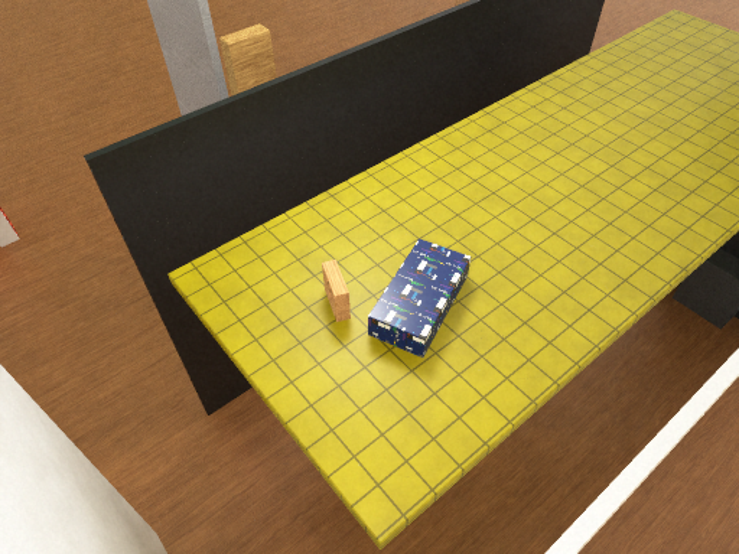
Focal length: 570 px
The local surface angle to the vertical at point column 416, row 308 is 90 deg.
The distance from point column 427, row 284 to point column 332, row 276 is 0.163 metres.
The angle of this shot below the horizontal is 49 deg.
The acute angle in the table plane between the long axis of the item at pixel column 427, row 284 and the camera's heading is 29 deg.
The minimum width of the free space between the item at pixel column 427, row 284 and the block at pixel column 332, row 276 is 0.044 metres.
